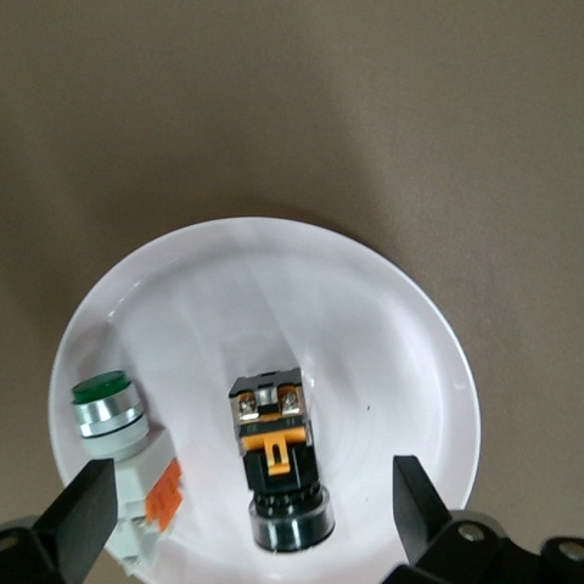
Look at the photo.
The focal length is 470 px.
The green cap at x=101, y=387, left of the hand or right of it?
left
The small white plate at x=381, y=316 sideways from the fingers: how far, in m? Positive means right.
+0.052
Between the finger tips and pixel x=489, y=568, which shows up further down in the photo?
pixel x=489, y=568
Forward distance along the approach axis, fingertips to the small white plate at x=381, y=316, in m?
0.039
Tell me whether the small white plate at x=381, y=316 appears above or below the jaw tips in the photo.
above
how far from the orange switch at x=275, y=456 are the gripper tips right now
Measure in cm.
2.0
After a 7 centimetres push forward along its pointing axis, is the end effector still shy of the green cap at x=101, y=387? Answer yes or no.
no
